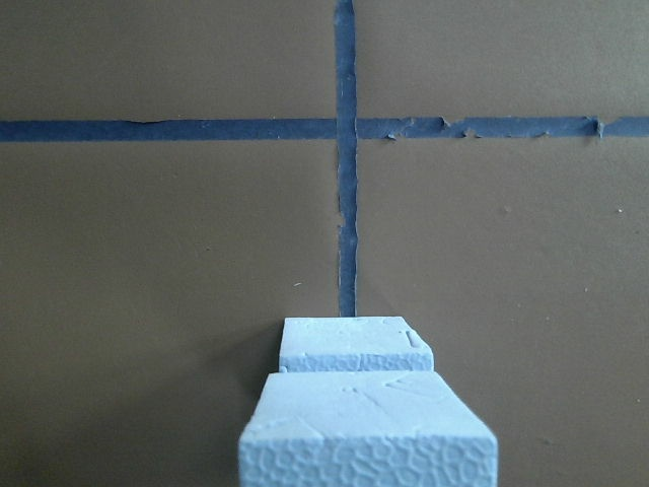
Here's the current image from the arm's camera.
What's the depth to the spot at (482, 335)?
244mm.

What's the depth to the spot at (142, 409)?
239mm.

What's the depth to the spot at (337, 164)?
231mm.

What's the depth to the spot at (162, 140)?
226mm.

